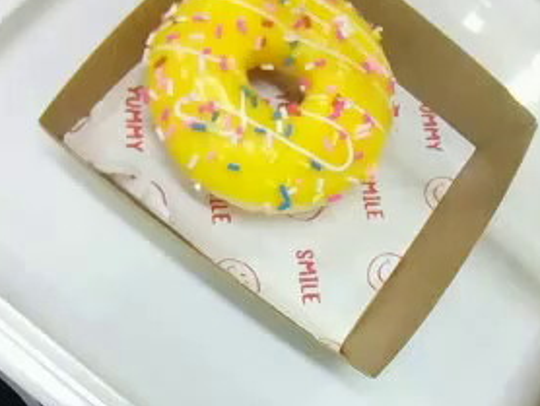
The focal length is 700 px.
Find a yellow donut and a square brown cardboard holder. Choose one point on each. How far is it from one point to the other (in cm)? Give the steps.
Yellow donut: pixel (263, 154), depth ≈ 22.9 cm
Square brown cardboard holder: pixel (436, 68), depth ≈ 27.1 cm
Gap in the image plane ≈ 8.2 cm
Depth gap = 27.1 − 22.9 = 4.2 cm
Distance = √(gap in the image plane² + depth gap²) = √(8.2² + 4.2²) = 9.2 cm
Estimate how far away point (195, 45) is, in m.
0.23
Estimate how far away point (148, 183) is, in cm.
25.0
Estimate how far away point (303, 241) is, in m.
0.26
